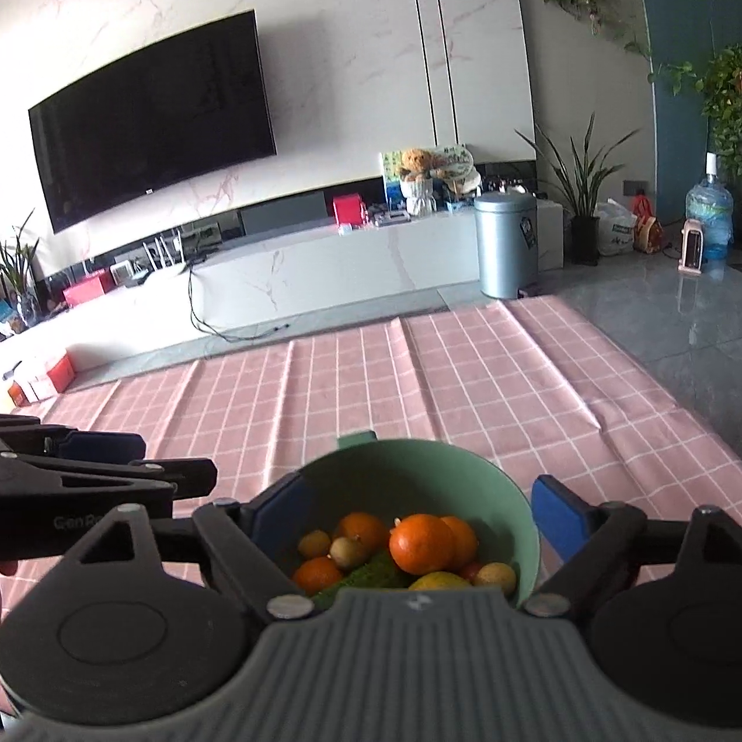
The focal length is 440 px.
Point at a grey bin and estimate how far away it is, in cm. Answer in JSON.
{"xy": [506, 218], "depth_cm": 153.2}
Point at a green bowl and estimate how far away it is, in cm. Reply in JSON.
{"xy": [389, 479], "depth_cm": 34.3}
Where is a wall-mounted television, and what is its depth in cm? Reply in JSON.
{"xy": [175, 110], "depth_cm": 138.1}
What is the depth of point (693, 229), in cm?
169.0
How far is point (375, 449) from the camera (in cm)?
33.5
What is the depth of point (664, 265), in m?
1.880
